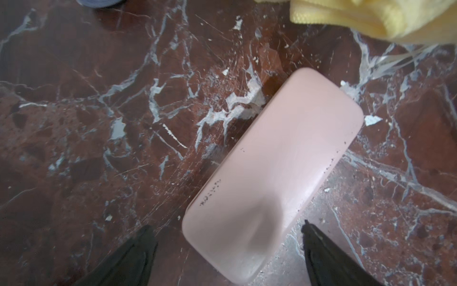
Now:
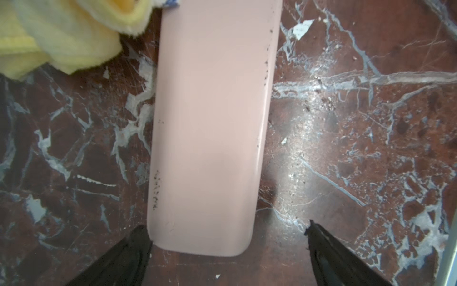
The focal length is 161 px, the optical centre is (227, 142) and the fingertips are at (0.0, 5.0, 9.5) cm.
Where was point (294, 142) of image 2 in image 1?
[334, 194]
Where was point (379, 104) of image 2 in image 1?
[409, 204]
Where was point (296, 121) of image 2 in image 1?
[342, 180]
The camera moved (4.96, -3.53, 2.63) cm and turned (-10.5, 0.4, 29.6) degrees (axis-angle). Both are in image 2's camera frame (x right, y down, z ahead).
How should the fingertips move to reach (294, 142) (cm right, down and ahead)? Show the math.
Same point in image 1: (334, 194)
Lens distortion: small
Corrected for the turn = (334, 194) rotated by (10.5, -0.4, -29.6) degrees = (336, 107)
Parallax in x = 336 − 294 = 42 px
Pixels from centre = 336 − 227 = 109 px
Depth = (focal length × move right − pixels from centre × move ahead) / parallax = (161 × 4.96 − 109 × 2.63) / 42 = (798.56 − 286.67) / 42 = 511.89 / 42 = 12.2 cm
Right of the camera = (x − centre x) × depth / focal length = (294 − 227) × 12.2 / 161 = 5.1 cm
Down from the camera = (y − centre y) × depth / focal length = (142 − 142) × 12.2 / 161 = 0.0 cm
From the fingertips = (right, down, depth) − fingertips = (5.1, 0.0, 12.2) − (0.0, 5.0, 9.5) = (5.1, -5.0, 2.7) cm
Between the fingers? no
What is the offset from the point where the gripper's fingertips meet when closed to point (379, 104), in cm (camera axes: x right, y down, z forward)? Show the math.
Same point in image 1: (409, 204)
Lens distortion: small
Corrected for the turn = (409, 204) rotated by (10.5, -0.4, -29.6) degrees = (406, 78)
Parallax in x = 406 − 379 = 27 px
Pixels from centre = 406 − 227 = 179 px
Depth = (focal length × move right − pixels from centre × move ahead) / parallax = (161 × 4.96 − 179 × 2.63) / 27 = (798.56 − 470.77) / 27 = 327.79 / 27 = 12.1 cm
Right of the camera ≈ 11.5 cm
Down from the camera ≈ -2.7 cm
From the fingertips = (right, down, depth) − fingertips = (11.5, -2.7, 12.1) − (0.0, 5.0, 9.5) = (11.5, -7.7, 2.6) cm
Between the fingers? no
